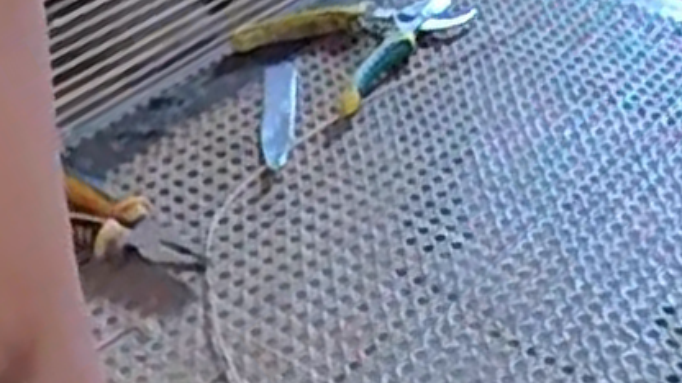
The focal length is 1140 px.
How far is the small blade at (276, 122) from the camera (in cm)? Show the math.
Edges: (282, 61), (274, 171)
Real size ≈ 8.1 cm
Size in pixels = √((282 - 274)² + (171 - 61)²) = 110 px
Depth = focal length × real size / size in pixels = 1140 × 8.1 / 110 = 83.9 cm
